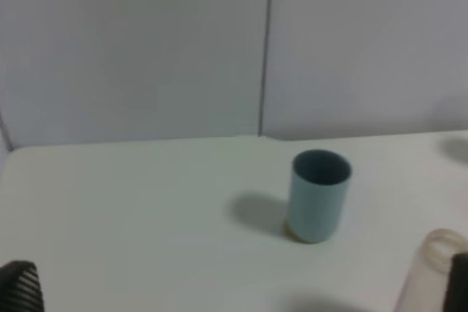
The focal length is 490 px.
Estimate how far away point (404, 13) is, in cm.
68.1
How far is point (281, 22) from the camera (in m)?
0.67
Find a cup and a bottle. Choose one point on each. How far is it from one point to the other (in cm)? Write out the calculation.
Cup: pixel (318, 195), depth ≈ 53.5 cm
Bottle: pixel (419, 306), depth ≈ 41.6 cm
Difference in the image plane ≈ 10.4 cm
Depth difference = 53.5 - 41.6 = 11.9 cm
Distance = sqrt(difference in the image plane^2 + depth difference^2) = sqrt(10.4^2 + 11.9^2) = 15.8 cm
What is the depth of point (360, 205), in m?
0.67
